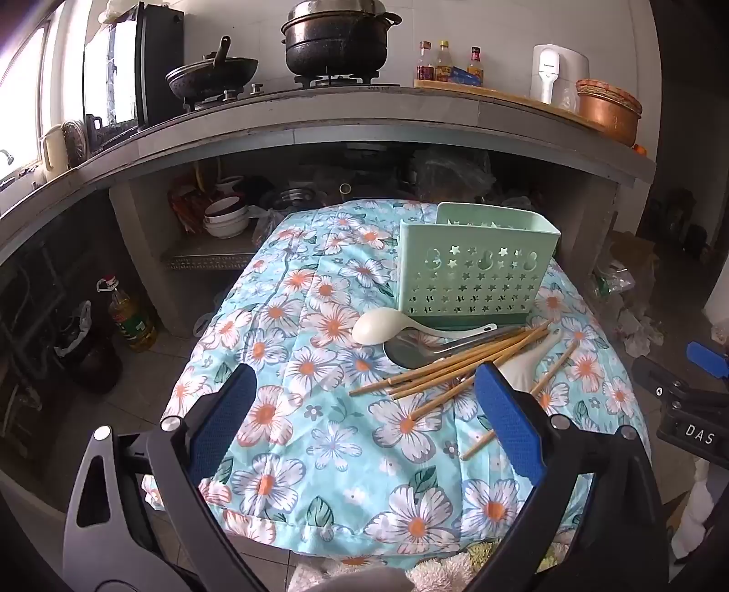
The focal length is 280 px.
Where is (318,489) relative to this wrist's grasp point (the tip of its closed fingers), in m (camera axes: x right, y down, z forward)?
(-0.040, 0.132, 0.057)

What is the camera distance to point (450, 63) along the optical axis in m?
0.724

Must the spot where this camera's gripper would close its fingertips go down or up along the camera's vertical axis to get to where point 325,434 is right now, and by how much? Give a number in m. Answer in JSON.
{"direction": "down", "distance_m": 0.094}

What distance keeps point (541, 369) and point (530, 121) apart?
1.587ft

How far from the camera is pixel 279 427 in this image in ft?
0.757

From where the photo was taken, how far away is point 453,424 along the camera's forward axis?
0.779 feet

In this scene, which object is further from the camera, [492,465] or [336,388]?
[336,388]

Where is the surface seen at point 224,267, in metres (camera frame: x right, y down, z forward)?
(-0.440, -0.070, 0.785)

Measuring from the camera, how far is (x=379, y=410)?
25.0 centimetres

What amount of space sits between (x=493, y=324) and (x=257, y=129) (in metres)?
0.552

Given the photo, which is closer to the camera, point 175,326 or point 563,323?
point 563,323

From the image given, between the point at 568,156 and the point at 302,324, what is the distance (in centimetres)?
68.6

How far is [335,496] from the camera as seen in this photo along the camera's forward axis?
18.3cm

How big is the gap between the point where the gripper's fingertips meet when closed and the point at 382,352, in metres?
0.187

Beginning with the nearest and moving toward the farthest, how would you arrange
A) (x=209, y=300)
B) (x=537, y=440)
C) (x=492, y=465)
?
1. (x=537, y=440)
2. (x=492, y=465)
3. (x=209, y=300)

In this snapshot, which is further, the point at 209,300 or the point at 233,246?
the point at 209,300

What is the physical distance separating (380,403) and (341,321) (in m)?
0.116

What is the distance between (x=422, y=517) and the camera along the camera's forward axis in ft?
0.538

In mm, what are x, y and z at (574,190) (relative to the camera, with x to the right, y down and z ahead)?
(603, -288, 610)

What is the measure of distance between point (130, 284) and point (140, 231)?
31.2 centimetres

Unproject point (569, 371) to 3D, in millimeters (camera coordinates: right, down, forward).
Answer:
(255, 103, 272)

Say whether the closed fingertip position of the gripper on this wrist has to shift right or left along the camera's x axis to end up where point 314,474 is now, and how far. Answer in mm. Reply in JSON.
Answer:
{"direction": "left", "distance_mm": 45}

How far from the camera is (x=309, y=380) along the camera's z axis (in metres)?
0.269

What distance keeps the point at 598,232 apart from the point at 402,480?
847 mm

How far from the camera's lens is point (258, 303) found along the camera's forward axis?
35.3 cm

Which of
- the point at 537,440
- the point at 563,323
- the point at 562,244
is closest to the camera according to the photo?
the point at 537,440

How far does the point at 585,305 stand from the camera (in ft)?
1.184
